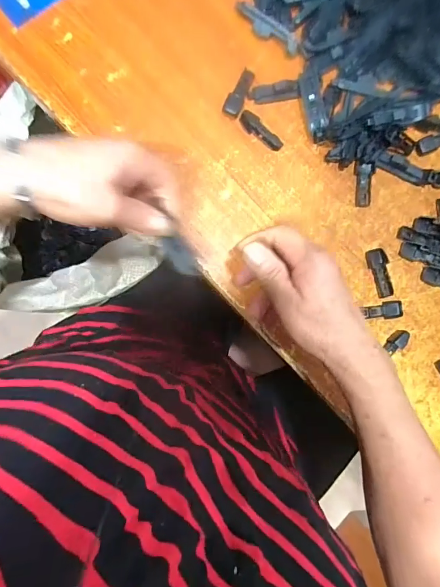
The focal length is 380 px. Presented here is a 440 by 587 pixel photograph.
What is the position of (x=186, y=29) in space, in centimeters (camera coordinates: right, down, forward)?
(-3.3, -26.4, 38.1)

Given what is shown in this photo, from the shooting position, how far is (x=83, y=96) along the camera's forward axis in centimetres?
37.3

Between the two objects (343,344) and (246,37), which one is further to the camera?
(246,37)

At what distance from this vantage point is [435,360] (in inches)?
15.78

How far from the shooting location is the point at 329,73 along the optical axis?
392mm

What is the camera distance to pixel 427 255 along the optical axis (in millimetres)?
399

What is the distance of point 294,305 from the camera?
28.0 centimetres

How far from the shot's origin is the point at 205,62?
15.04 inches

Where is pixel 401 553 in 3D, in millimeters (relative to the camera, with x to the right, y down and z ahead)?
(127, 182, 266)

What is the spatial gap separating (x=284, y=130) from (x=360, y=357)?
0.250 meters

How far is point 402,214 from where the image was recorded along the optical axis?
40.5 cm

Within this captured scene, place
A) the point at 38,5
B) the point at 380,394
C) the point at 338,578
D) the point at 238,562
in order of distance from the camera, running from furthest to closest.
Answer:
the point at 38,5 > the point at 380,394 > the point at 338,578 > the point at 238,562

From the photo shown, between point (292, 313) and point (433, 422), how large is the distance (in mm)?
238

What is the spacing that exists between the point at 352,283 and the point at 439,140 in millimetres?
182

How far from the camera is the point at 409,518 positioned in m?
0.261

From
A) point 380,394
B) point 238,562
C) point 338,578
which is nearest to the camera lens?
point 238,562

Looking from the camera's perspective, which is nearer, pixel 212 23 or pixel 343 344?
pixel 343 344

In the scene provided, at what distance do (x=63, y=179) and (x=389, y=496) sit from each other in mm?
316

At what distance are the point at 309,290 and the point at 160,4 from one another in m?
0.331

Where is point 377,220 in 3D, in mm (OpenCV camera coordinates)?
(166, -77, 401)

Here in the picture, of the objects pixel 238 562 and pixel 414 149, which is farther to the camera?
pixel 414 149

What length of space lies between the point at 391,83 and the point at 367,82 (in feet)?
0.084

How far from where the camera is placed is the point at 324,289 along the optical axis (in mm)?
280
